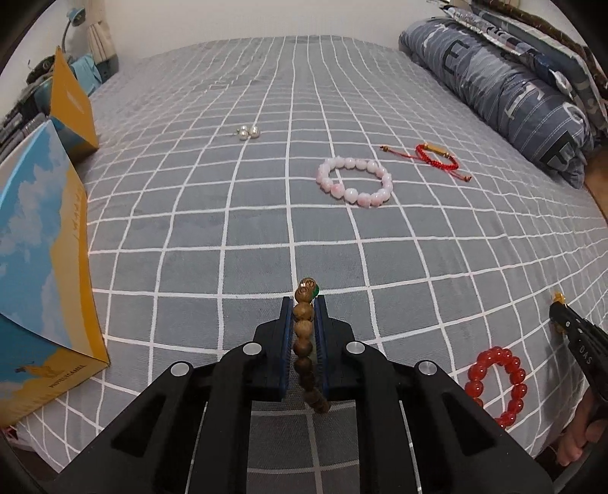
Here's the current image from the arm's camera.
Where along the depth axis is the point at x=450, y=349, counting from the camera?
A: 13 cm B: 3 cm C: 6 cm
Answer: A
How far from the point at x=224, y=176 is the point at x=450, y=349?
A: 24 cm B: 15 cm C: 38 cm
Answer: A
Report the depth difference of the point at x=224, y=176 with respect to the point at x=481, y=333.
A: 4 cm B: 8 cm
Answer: B
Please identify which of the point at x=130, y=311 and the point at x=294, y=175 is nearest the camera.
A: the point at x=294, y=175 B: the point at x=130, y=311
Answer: B
